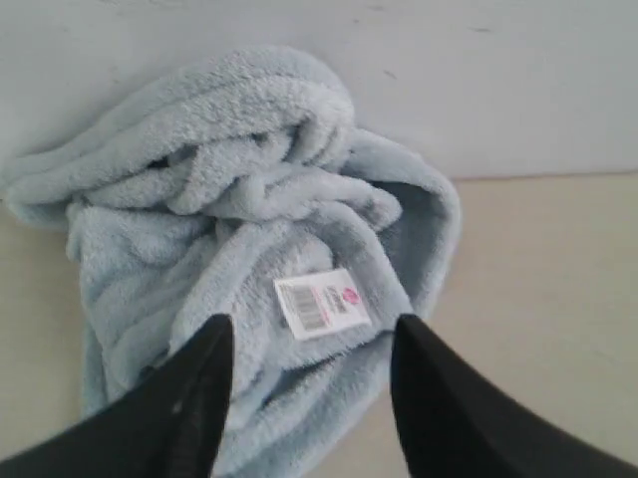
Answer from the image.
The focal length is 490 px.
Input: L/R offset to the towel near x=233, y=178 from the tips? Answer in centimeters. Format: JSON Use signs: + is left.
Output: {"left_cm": 3.8}
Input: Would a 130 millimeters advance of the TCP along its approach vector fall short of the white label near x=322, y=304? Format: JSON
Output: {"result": false}
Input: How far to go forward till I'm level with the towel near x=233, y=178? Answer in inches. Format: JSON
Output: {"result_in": 4.9}
